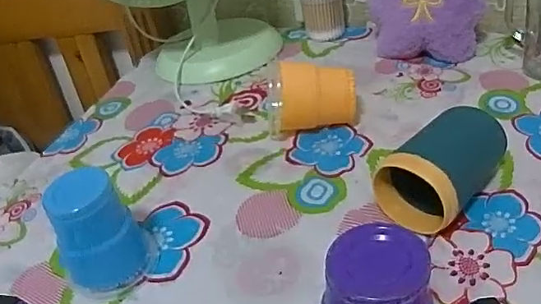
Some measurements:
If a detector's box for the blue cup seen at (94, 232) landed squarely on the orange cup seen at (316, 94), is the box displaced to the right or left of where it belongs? right
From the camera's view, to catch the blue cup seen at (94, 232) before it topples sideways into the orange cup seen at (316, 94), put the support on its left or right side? right
